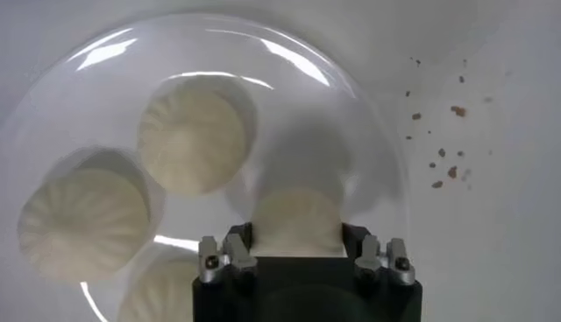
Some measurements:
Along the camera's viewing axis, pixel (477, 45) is 0.266 m out.
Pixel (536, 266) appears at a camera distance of 0.266 m.
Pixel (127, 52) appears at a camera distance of 0.216 m.
